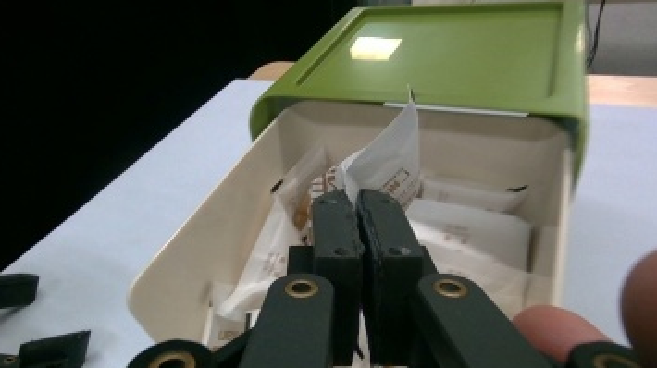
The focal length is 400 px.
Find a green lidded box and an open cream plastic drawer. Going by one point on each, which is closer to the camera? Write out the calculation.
Green lidded box: pixel (445, 52), depth ≈ 20.6 cm
Open cream plastic drawer: pixel (197, 246), depth ≈ 17.0 cm
Comparison: 17.0 < 20.6
Answer: open cream plastic drawer
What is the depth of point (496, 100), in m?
0.160
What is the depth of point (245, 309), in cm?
19.1
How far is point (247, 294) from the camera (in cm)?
19.1
